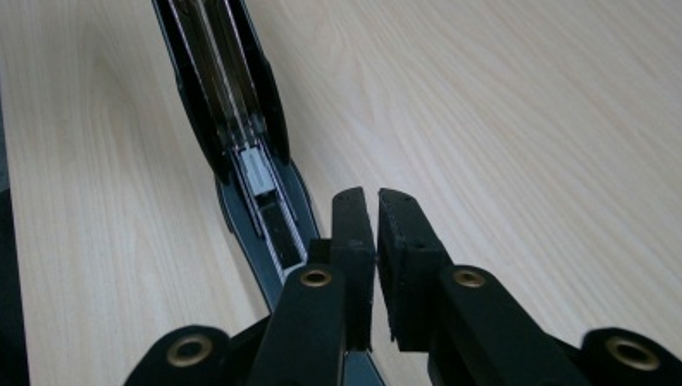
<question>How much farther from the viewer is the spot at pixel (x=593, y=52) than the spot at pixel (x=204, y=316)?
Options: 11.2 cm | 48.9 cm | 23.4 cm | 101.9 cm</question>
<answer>11.2 cm</answer>
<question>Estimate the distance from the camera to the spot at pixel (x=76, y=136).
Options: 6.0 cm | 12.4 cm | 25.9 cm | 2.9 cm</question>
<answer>25.9 cm</answer>
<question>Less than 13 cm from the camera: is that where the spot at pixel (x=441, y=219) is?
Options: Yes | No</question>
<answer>No</answer>
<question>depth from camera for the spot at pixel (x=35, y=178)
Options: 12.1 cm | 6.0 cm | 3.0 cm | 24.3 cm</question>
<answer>24.3 cm</answer>
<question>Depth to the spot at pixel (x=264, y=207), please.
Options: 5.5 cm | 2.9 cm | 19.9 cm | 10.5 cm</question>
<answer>19.9 cm</answer>
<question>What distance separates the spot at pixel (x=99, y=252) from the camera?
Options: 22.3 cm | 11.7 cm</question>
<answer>22.3 cm</answer>
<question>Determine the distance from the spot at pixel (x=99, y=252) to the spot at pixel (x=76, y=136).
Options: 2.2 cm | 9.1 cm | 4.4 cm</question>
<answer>9.1 cm</answer>
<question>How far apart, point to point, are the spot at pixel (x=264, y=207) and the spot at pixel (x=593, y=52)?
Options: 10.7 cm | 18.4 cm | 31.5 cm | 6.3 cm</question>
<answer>31.5 cm</answer>
